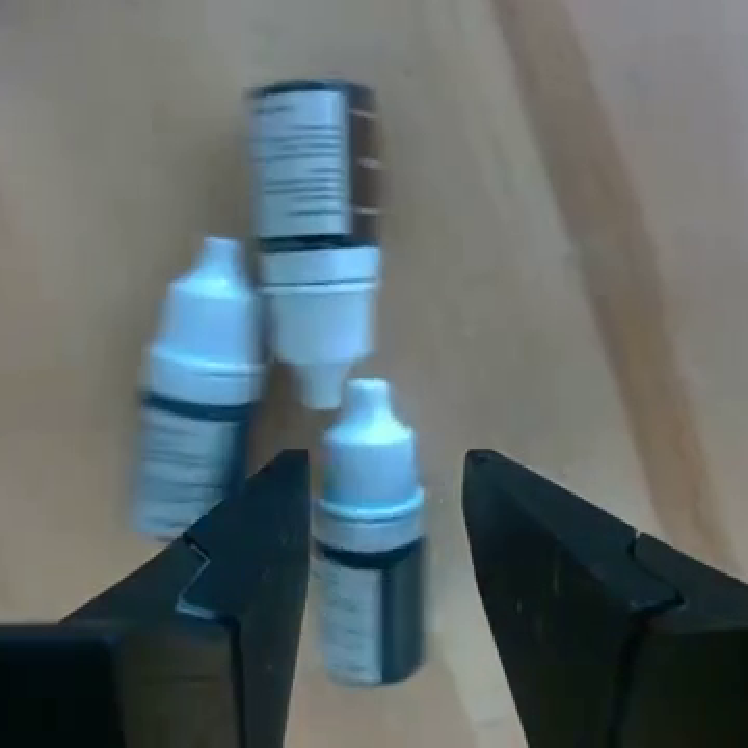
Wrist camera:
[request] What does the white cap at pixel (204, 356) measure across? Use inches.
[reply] I'd put it at 0.6 in.
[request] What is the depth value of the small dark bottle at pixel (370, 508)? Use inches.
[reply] The depth is 4.1 in.
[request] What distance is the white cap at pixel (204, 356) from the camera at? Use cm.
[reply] Somewhere near 10.4 cm.
